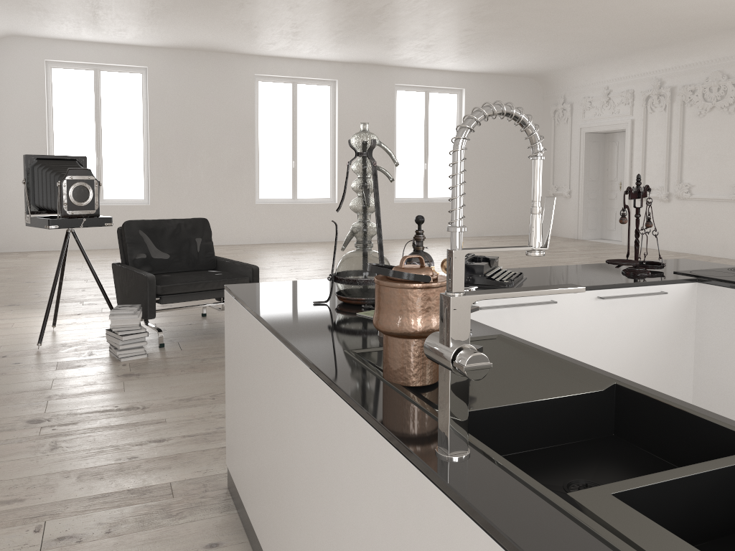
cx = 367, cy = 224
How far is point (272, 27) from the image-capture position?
1043 centimetres

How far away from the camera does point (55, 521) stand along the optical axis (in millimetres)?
2469

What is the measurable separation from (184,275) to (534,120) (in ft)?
39.4

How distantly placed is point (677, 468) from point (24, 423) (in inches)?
136

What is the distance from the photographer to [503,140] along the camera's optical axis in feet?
49.9

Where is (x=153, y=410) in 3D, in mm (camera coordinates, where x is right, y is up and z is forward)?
(-1232, -1070, 3650)

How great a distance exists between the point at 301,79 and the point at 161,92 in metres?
2.87

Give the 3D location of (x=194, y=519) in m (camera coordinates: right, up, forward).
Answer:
(-0.68, -1.16, 2.49)

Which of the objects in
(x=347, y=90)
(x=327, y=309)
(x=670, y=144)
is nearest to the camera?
(x=327, y=309)

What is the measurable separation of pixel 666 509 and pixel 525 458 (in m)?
0.35

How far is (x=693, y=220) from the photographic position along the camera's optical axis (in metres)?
11.7

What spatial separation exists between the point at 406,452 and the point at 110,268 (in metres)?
9.14

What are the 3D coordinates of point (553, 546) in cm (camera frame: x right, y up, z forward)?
(23, -40, 78)

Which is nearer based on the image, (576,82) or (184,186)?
(184,186)

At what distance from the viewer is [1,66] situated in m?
11.1

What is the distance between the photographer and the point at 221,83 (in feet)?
41.3

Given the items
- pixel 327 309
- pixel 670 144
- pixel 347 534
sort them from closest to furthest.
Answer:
pixel 347 534 → pixel 327 309 → pixel 670 144

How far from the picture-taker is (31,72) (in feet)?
37.1

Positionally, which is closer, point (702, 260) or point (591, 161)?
point (702, 260)

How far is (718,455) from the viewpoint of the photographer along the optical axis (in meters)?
1.17

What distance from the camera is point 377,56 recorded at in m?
12.8

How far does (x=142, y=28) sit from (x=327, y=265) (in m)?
5.04

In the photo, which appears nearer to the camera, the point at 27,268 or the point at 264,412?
the point at 264,412
